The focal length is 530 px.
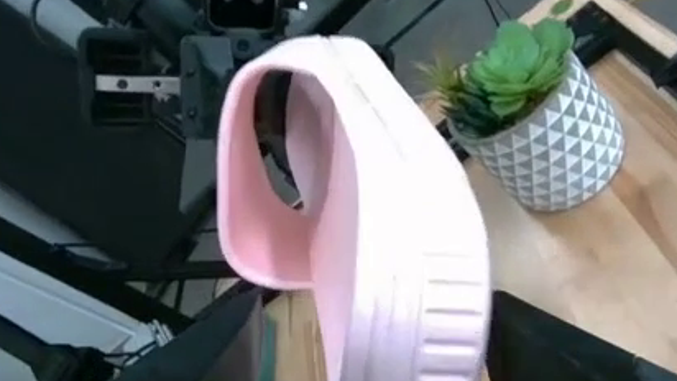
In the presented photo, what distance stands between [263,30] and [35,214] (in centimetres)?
355.0

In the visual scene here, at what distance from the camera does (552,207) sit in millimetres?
548

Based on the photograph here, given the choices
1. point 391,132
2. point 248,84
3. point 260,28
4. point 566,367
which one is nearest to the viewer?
point 566,367

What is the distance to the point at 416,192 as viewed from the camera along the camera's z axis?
0.12 m

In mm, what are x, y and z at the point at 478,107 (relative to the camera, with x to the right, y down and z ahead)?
(128, -75, 493)

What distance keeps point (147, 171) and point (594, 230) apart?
11.109ft

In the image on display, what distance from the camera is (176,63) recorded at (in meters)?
0.34

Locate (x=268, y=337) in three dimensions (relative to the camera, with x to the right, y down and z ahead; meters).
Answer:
(-0.105, 0.220, 0.780)

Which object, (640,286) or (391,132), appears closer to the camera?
(391,132)

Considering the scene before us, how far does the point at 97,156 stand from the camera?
11.115ft

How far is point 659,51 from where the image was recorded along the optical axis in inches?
22.06

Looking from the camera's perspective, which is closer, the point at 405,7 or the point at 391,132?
the point at 391,132

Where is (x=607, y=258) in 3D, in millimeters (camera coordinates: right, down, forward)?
(246, 63, 488)

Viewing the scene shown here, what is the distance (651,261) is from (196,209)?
91.7cm

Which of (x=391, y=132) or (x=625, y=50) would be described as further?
(x=625, y=50)

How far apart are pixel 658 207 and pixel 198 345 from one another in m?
0.51

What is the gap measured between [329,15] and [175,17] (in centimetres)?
69.1

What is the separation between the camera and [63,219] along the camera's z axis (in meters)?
3.32

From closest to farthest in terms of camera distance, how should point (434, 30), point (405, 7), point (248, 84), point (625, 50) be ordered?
point (248, 84), point (625, 50), point (434, 30), point (405, 7)

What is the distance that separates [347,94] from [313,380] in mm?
578

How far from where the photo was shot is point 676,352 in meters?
0.40

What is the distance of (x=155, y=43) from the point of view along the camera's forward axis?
0.34 m

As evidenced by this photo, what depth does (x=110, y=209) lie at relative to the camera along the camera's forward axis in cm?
342.4
